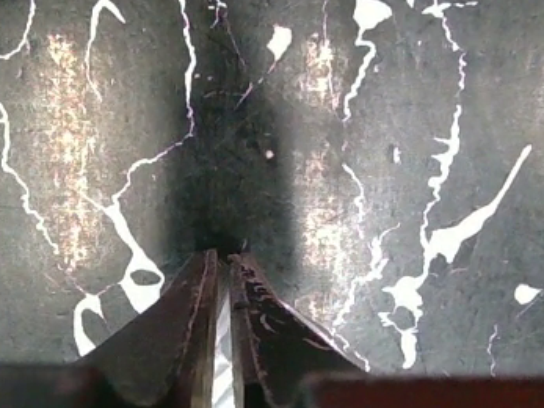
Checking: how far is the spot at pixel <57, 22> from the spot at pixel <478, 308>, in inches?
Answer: Around 4.9in, point to point.
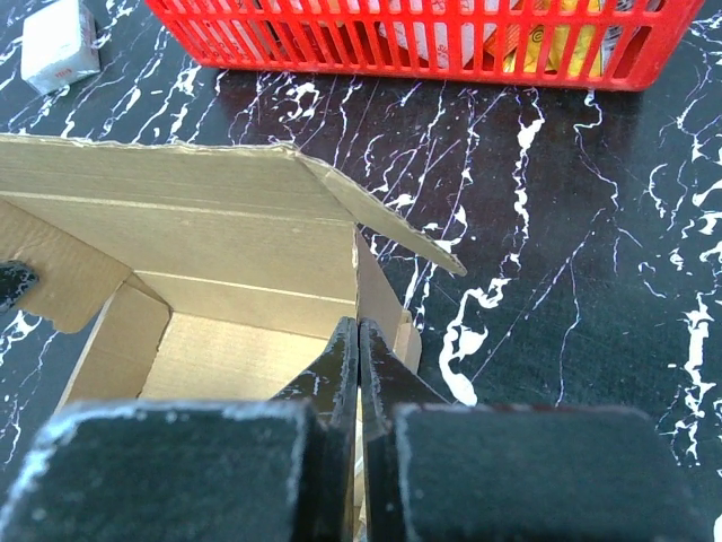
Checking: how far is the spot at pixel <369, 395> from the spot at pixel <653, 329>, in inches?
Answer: Around 8.5in, point to point.
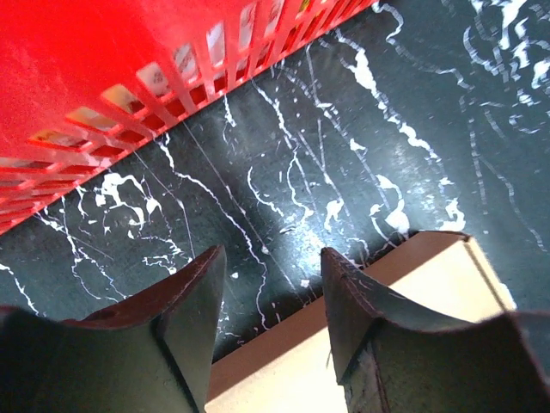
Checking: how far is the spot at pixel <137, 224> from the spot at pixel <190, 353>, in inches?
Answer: Around 6.1in, point to point.
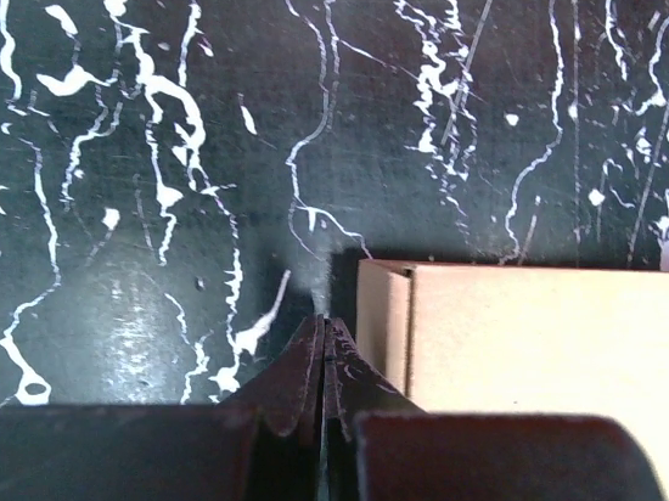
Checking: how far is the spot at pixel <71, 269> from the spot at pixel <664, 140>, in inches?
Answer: Around 9.4in, point to point.
